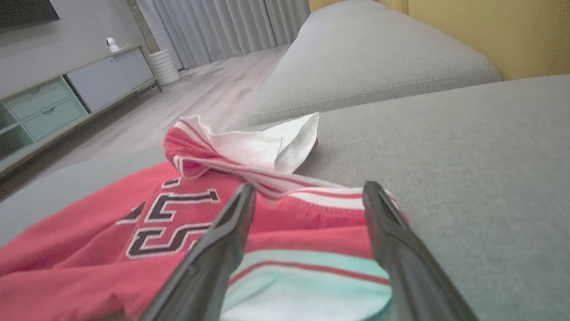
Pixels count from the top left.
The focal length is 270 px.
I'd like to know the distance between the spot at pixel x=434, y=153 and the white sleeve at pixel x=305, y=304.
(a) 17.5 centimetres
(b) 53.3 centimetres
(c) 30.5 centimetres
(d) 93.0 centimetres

a

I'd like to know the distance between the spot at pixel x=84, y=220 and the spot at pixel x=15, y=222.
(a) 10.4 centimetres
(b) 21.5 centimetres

b

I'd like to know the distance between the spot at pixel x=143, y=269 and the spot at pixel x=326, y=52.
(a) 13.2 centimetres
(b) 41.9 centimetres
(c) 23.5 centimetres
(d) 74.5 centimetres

d

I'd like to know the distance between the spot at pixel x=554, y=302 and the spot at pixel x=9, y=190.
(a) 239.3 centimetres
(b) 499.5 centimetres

a

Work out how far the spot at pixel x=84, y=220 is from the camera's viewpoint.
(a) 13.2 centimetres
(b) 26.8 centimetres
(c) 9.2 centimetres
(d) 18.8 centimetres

b

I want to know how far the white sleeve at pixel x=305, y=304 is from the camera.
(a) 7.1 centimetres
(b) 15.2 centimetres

b

